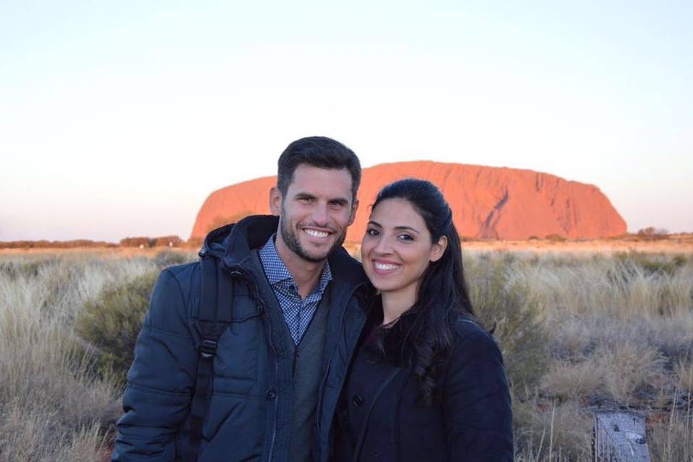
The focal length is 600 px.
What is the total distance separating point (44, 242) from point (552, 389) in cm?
5597

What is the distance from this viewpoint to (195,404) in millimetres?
2414

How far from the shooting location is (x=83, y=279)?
11.0 metres

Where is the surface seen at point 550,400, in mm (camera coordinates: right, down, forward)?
(2053, 1707, 6043)

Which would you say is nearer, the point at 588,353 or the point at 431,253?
the point at 431,253

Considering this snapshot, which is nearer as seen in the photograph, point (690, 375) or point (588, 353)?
point (690, 375)

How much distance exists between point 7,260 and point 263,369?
18.8m

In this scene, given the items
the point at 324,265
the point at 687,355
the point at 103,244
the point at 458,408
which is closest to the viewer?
the point at 458,408

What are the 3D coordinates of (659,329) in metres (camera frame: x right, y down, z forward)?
(4.37, 1.37, 8.39)

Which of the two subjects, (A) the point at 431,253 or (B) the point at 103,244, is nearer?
(A) the point at 431,253

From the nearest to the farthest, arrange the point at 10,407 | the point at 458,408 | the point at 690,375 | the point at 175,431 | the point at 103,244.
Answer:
1. the point at 458,408
2. the point at 175,431
3. the point at 10,407
4. the point at 690,375
5. the point at 103,244

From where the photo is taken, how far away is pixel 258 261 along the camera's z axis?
2.71 meters

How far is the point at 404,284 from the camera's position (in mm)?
2541

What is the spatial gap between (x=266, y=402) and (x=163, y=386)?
0.41 metres

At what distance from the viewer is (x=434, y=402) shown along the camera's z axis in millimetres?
2195

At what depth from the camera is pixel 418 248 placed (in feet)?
8.20

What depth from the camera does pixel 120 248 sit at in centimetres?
3700

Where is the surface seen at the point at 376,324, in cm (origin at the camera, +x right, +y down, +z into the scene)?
(13, 42, 272)

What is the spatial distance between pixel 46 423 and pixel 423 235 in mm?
3444

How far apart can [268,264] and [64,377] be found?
147 inches

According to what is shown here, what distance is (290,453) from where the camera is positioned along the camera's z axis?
8.38 feet

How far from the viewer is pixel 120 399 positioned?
5445mm

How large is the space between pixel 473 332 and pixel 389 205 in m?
0.66
